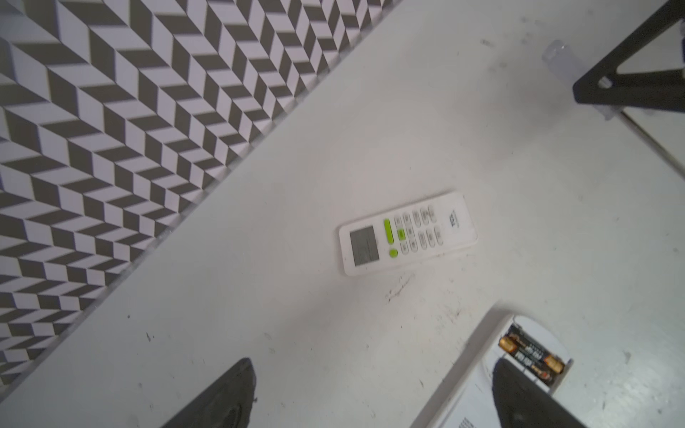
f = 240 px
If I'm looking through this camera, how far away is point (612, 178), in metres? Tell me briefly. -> Point (612, 178) appears at a camera distance of 0.228 m.
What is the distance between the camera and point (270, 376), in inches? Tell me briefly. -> Point (270, 376) appears at a camera distance of 10.0 in.
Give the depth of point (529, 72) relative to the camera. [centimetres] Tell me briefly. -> Point (529, 72) is at a depth of 28.3 cm.
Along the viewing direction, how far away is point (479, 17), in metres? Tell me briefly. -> Measured from the camera, point (479, 17) is 0.326 m away.
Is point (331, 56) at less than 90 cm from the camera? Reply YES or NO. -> YES
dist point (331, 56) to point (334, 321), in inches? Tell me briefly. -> The estimated distance from point (334, 321) to point (331, 56) is 14.9 in.
